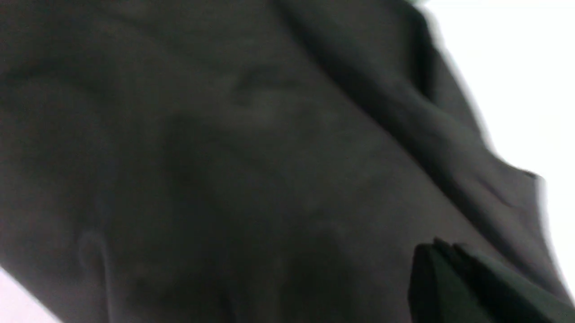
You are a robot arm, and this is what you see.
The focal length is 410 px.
[request] Now find how far the spot at <497, 26> is from the spot at <250, 58>.
Options: 24.3 centimetres | 9.4 centimetres | 15.1 centimetres | 5.9 centimetres
[reply] 15.1 centimetres
[request] Depth estimate for the spot at <303, 18>, please.
Options: 14.8 centimetres | 23.6 centimetres | 9.3 centimetres | 37.5 centimetres
[reply] 23.6 centimetres
[request] Please report the distance between the lens and the spot at <59, 44>.
Options: 45.4 centimetres | 22.2 centimetres
[reply] 22.2 centimetres
[request] I'd like to know the distance between the spot at <59, 44> and the spot at <517, 119>.
Options: 25.8 centimetres | 12.6 centimetres | 18.0 centimetres | 36.9 centimetres
[reply] 25.8 centimetres
[request] What is the distance between the camera and the spot at <250, 58>?
Options: 11.9 centimetres | 22.8 centimetres
[reply] 22.8 centimetres
[request] Looking at this photo, what's the depth of the spot at <517, 119>?
Options: 15.2 centimetres | 23.4 centimetres
[reply] 23.4 centimetres
